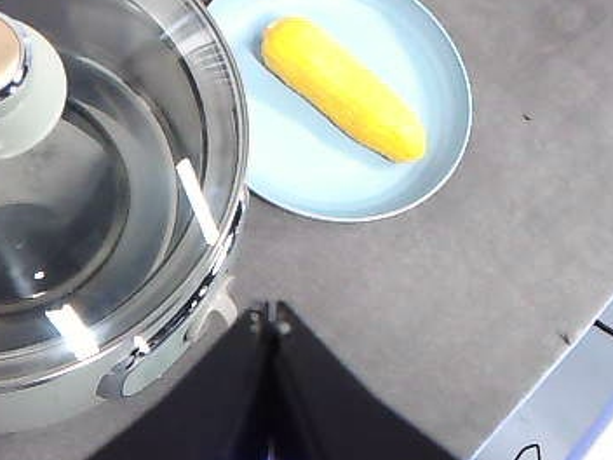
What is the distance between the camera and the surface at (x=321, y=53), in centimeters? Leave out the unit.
51.8

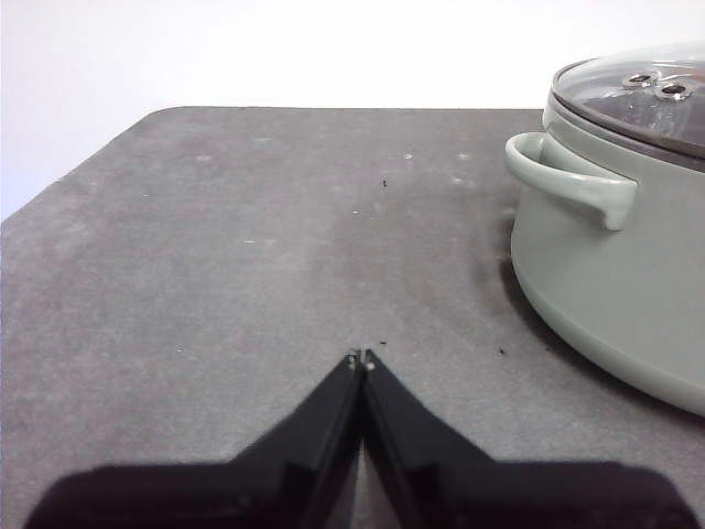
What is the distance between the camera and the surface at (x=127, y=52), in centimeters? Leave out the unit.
71.5

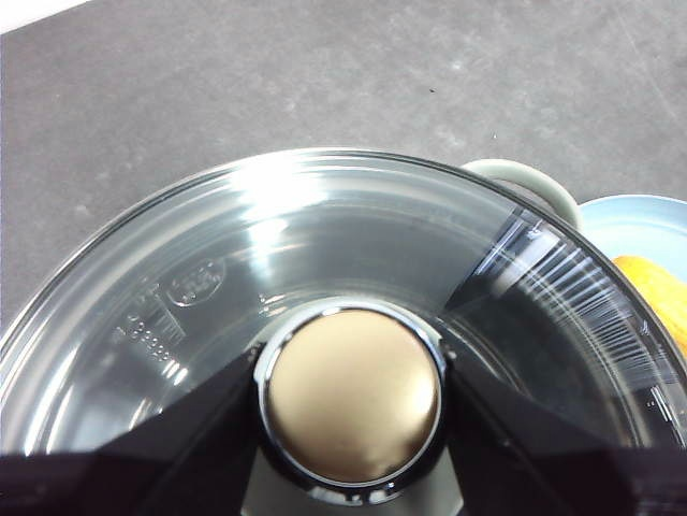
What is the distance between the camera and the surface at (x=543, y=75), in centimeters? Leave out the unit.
43.1

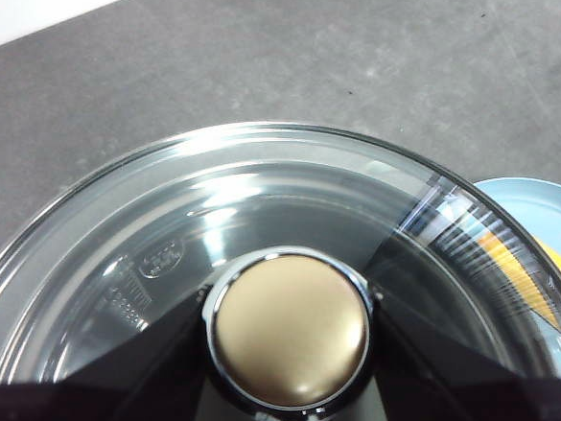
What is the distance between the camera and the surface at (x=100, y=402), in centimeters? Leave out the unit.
6.6

